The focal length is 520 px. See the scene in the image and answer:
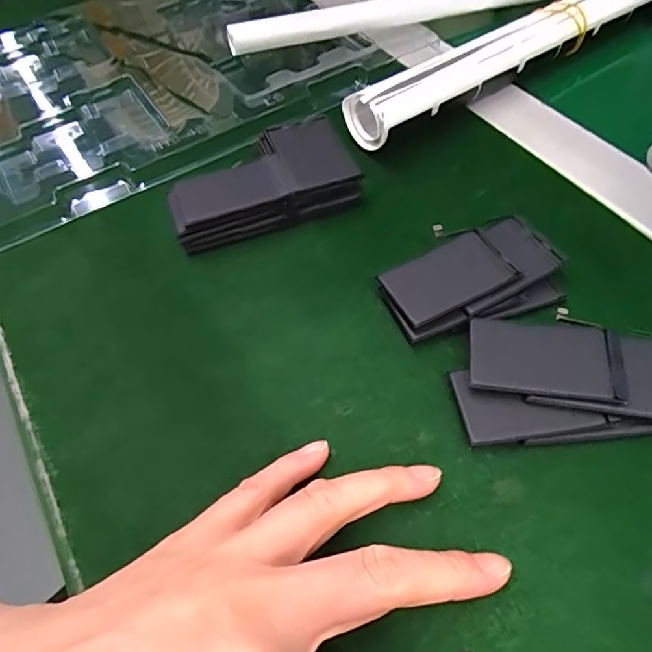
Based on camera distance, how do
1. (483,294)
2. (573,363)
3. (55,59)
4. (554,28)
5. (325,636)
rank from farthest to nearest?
(55,59) > (554,28) > (483,294) > (573,363) > (325,636)

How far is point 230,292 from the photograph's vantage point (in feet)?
0.86

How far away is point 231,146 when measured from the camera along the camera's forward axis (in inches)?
12.79

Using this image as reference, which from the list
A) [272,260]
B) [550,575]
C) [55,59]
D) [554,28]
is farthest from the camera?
[55,59]

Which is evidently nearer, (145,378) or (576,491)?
(576,491)

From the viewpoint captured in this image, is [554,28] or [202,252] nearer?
[202,252]

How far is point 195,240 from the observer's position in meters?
0.27

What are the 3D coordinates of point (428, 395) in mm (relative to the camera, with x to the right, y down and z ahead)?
(44, 29, 222)

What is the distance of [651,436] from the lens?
0.20 meters

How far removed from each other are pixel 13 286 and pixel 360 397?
0.20 metres

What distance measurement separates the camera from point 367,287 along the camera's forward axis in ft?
0.84

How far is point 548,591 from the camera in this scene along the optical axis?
17.9cm

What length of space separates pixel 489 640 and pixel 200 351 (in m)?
0.16

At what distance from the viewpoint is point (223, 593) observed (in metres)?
0.15

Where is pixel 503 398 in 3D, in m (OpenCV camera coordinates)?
(0.071, 0.029, 0.210)

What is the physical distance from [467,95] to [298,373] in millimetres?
204

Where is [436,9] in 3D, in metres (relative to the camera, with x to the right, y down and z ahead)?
(0.080, -0.230, 0.380)

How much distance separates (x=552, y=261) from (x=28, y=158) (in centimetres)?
31.8

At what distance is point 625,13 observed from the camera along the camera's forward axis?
0.36 meters

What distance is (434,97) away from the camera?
11.84 inches

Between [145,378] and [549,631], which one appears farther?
[145,378]

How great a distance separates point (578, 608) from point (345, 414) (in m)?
0.11

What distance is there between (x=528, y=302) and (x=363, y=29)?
24.6cm
